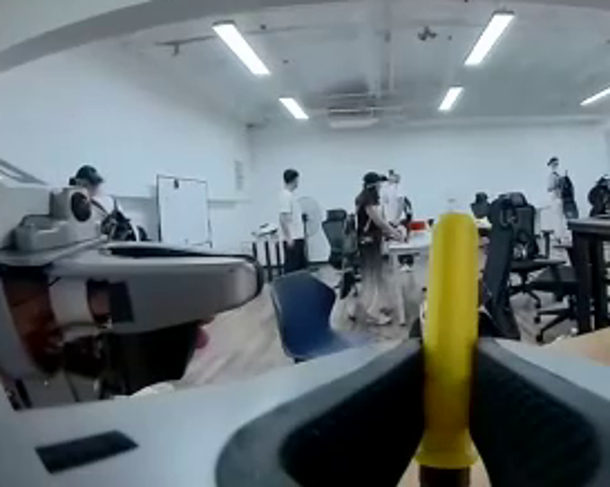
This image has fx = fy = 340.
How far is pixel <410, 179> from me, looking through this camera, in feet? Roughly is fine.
16ft
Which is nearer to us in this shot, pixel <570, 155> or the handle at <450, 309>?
the handle at <450, 309>
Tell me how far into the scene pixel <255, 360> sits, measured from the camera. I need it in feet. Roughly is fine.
10ft
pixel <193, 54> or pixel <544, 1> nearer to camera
pixel <544, 1>
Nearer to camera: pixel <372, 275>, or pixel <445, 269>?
pixel <445, 269>
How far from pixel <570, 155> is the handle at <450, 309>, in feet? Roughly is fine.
19ft
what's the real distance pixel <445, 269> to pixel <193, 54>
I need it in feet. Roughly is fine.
16ft
